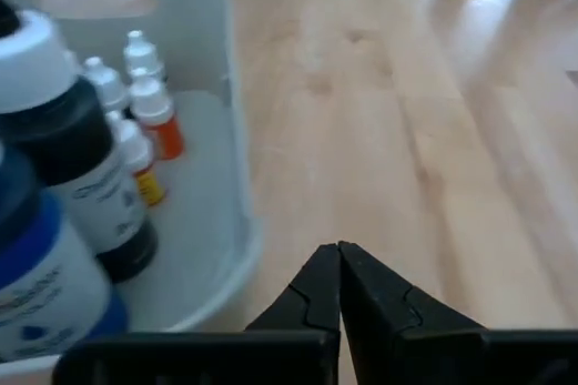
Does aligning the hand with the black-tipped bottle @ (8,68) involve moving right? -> No
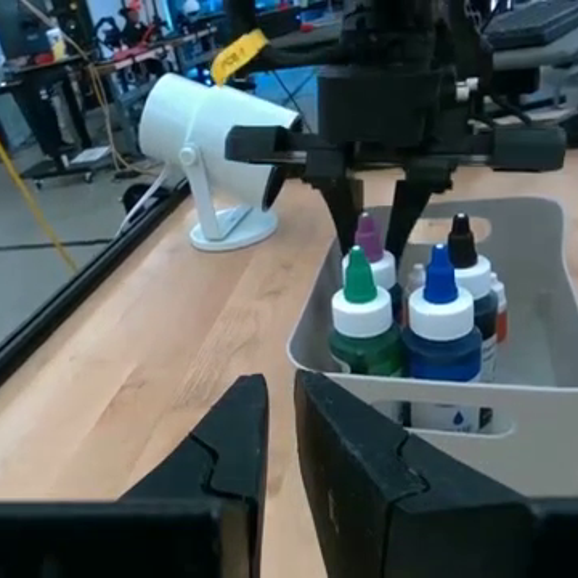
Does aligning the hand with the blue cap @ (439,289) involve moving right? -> Yes
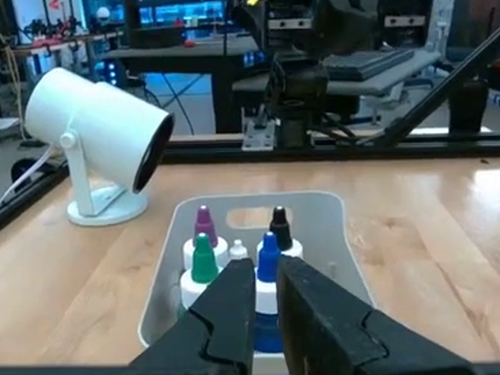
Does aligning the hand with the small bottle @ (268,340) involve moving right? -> Yes
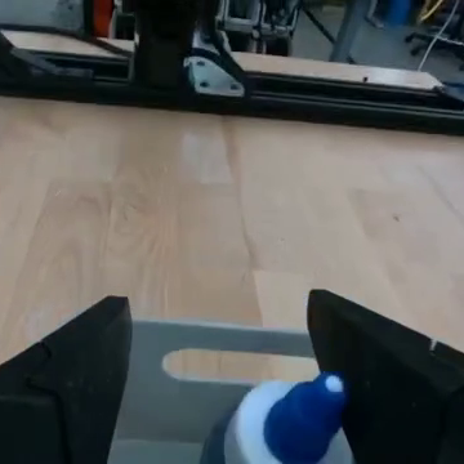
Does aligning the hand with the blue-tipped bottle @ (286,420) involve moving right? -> Yes
